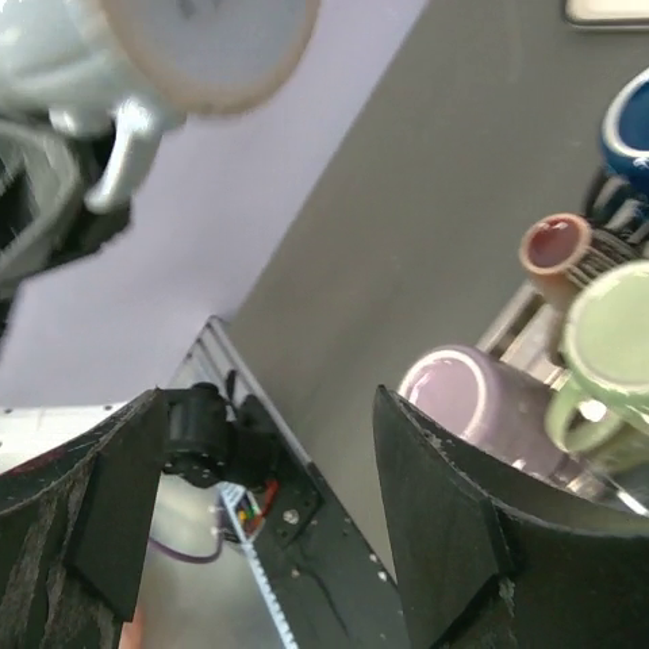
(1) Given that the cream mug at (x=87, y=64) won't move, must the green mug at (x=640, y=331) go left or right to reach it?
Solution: left
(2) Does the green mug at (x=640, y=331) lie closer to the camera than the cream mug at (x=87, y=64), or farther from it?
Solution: farther
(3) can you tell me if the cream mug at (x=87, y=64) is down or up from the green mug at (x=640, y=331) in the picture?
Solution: up
